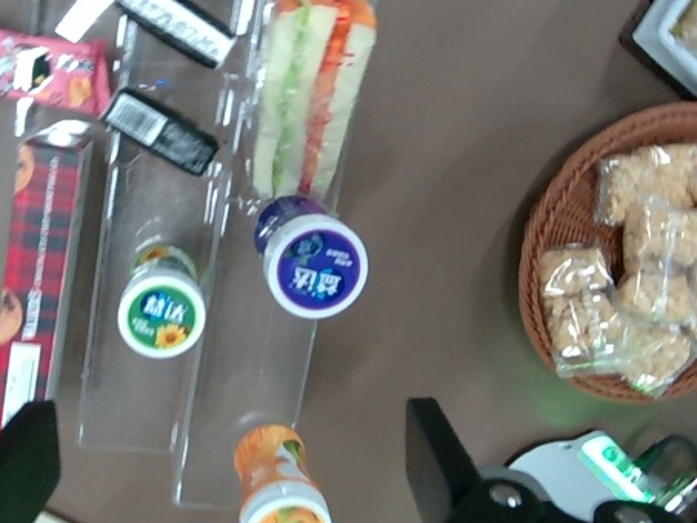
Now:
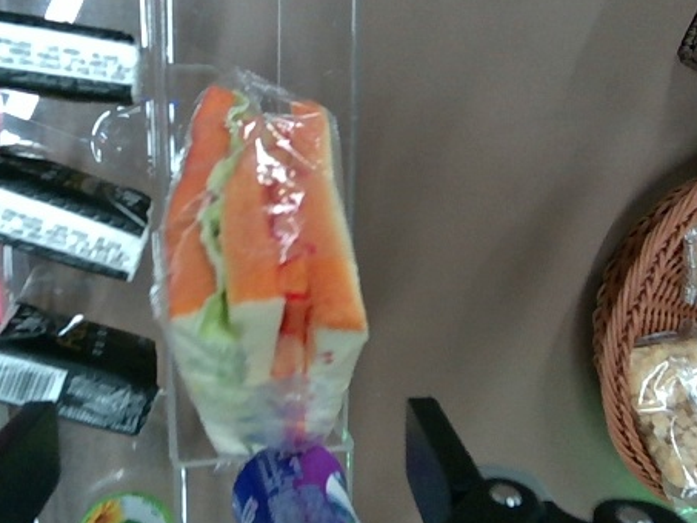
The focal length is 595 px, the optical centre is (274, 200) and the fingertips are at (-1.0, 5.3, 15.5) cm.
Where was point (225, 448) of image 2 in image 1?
[259, 186]
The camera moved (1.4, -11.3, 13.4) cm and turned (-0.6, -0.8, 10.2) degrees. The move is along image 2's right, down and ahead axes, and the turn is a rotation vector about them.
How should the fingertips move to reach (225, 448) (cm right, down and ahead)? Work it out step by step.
Match in image 1: (259, 186)
Lens distortion: small
Corrected for the turn = (259, 186) rotated by (0.6, 0.8, -10.2) degrees = (264, 182)
Shift in y = 182 - 448 = -266 px
Pixels from centre = 182 - 200 = -18 px
Depth = (focal length × move down - pixels from centre × move ahead) / shift = (595 × (-11.3) - (-18) × 13.4) / (-266) = (-6723.5 - (-241.2)) / (-266) = -6482.3 / (-266) = 24.4 cm
Right of the camera = (x - centre x) × depth / focal length = (225 - 274) × 24.4 / 595 = -2.0 cm
Down from the camera = (y - centre y) × depth / focal length = (448 - 200) × 24.4 / 595 = 10.2 cm
From the fingertips = (right, down, depth) - fingertips = (-2.0, 10.2, 24.4) - (-1.0, 5.3, 15.5) = (-1.0, 4.9, 8.9) cm
Would closing now pinch that exact spot? no
